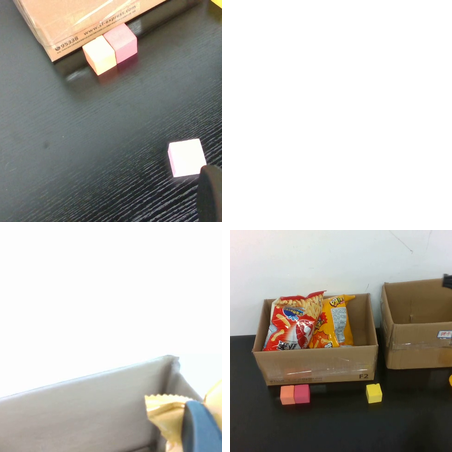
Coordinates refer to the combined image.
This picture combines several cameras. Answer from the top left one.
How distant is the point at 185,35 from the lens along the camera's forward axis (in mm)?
452

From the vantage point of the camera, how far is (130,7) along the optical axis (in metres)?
0.446

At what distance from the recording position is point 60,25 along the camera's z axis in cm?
39.2

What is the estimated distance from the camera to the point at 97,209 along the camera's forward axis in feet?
1.138

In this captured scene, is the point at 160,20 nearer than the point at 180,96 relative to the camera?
No

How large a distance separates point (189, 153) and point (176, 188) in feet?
0.156

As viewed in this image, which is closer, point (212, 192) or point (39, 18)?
point (212, 192)

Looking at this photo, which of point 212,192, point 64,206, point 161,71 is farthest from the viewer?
point 161,71

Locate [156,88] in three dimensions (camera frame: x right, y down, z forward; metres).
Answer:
(0.068, -0.034, 0.414)

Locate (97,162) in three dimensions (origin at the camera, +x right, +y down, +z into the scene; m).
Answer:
(-0.018, 0.069, 0.374)

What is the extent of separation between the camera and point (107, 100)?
1.361 feet

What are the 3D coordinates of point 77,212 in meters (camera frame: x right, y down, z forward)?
(-0.042, 0.126, 0.348)

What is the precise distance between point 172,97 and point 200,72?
0.060 metres

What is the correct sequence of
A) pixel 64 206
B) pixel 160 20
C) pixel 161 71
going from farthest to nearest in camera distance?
pixel 160 20 → pixel 161 71 → pixel 64 206

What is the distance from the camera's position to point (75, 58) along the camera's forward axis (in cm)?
45.8

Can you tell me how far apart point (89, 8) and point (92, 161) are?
214 mm

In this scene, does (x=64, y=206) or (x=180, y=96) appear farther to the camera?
(x=180, y=96)

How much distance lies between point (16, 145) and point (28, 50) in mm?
170

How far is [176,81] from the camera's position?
41.6 centimetres

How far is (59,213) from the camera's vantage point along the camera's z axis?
1.151 ft

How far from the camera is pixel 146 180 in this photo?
0.356 metres

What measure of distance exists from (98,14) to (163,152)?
22.3cm

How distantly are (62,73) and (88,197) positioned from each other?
200 millimetres
